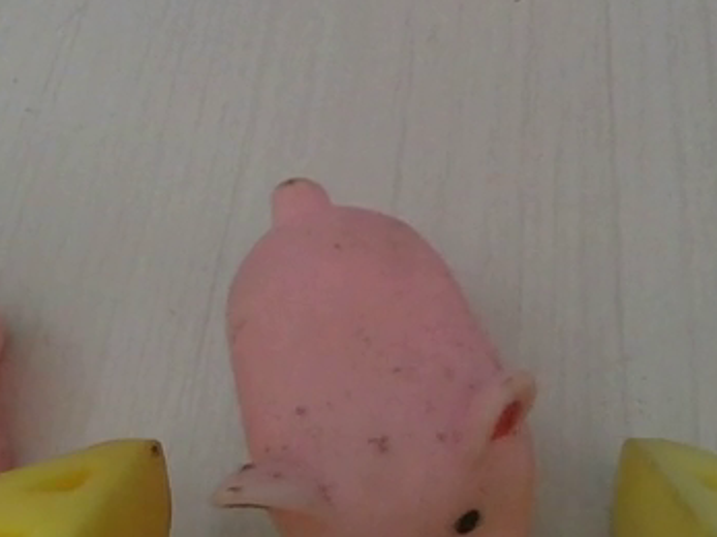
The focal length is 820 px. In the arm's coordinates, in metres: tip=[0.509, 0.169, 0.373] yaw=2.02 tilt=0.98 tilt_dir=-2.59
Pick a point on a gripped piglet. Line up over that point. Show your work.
Gripped piglet: pixel (383, 412)
Spot straight below the gripper: (394, 480)
Offset right in the image: about 0.002 m
Offset up in the image: about 0.002 m
Image right, in the arm's axes = (cos(yaw), sin(yaw)) = (cos(2.02), sin(2.02)) = (-0.434, 0.901)
Image up, in the arm's axes = (-sin(yaw), cos(yaw)) = (-0.901, -0.434)
Move = offset right * image right + offset up * image up = 0.002 * (-0.434, 0.901) + 0.002 * (-0.901, -0.434) = (-0.003, 0.001) m
Target = tip + move = (0.509, 0.169) + (-0.003, 0.001) = (0.506, 0.170) m
Distance to move = sqrt((-0.003)^2 + 0.001^2) = 0.003 m
Lined up before the move (within 0.02 m)? 0.003 < 0.02, so yes
